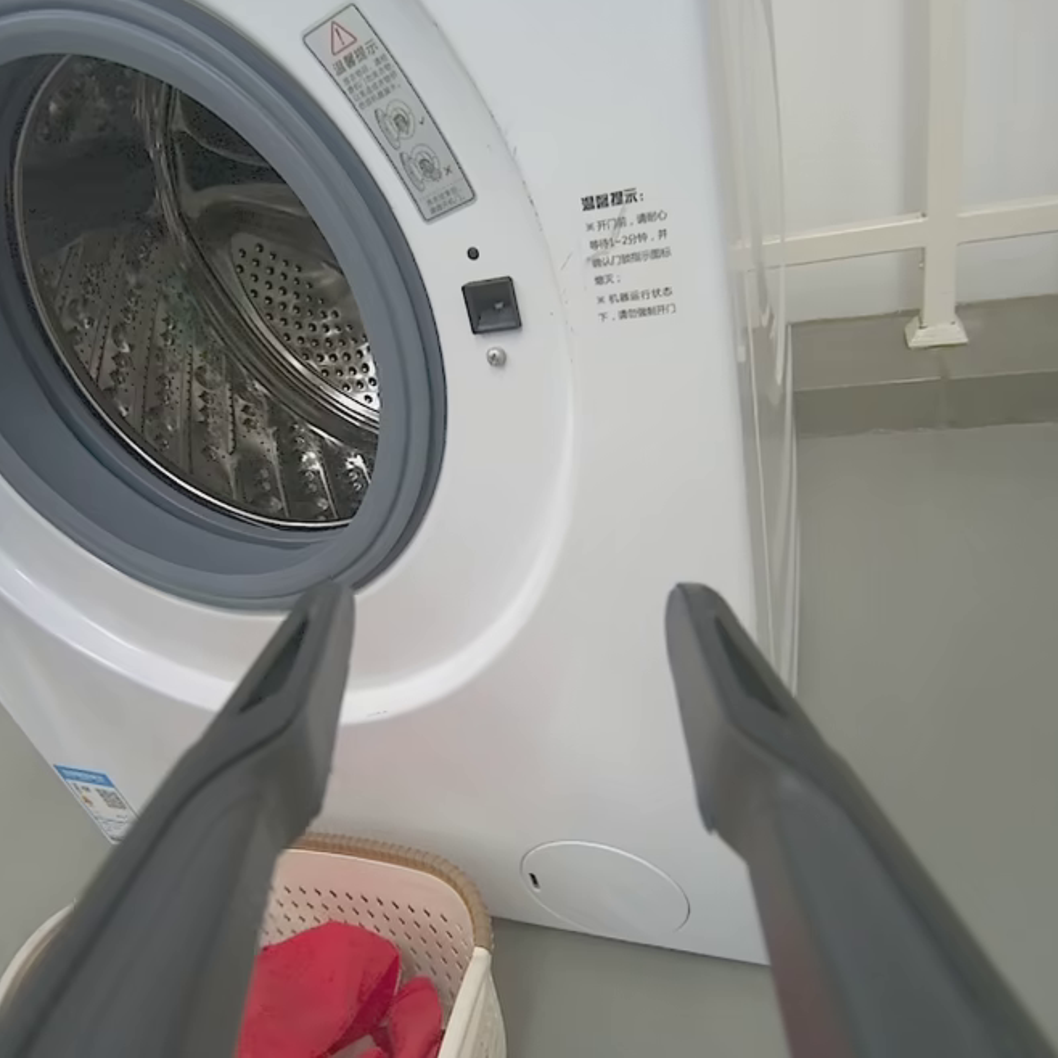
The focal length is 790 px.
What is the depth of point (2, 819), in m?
0.77
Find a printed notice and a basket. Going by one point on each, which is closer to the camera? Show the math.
Printed notice: at (346, 47), depth: about 27.8 cm
Basket: at (396, 891), depth: about 46.8 cm
Compare the depths: 27.8 < 46.8
Closer to the camera: printed notice
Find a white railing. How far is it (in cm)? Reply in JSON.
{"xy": [931, 232], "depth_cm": 92.2}
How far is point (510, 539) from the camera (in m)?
0.37
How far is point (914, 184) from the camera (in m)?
0.93
